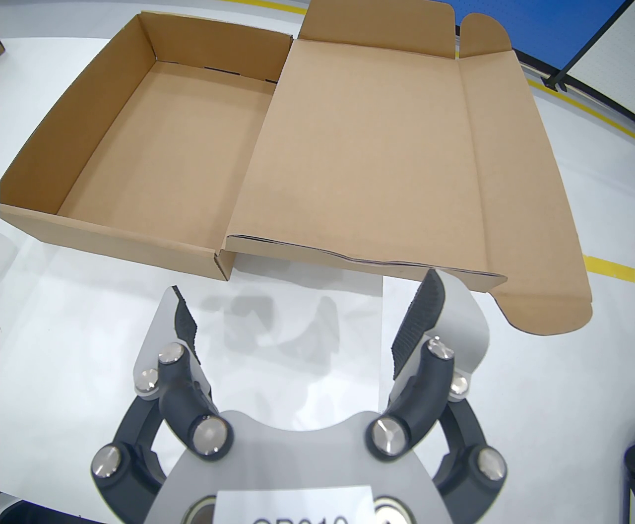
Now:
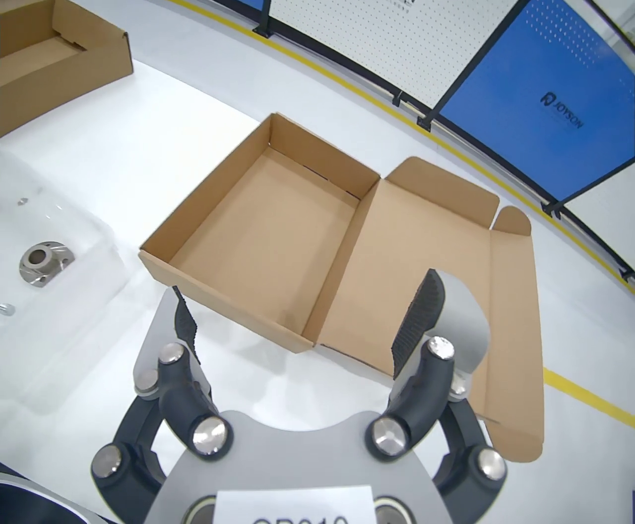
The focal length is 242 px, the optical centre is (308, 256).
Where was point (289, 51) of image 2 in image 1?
out of view
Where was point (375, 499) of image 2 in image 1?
on the gripper
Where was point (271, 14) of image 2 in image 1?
out of view
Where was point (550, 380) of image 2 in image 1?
[591, 265]
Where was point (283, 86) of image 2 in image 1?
hidden
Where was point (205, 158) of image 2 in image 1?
hidden
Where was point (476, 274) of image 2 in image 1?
[448, 114]
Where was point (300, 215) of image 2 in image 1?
[208, 123]
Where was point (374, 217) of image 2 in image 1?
[286, 81]
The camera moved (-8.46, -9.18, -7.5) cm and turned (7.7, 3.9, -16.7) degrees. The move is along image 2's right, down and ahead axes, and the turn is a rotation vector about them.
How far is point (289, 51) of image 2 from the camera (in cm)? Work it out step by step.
In image 1: out of view, so can't triangulate
Depth: about 154.8 cm
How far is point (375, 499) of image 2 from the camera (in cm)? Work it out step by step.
In image 1: it moves with the camera, so can't triangulate
Depth: about 4.8 cm
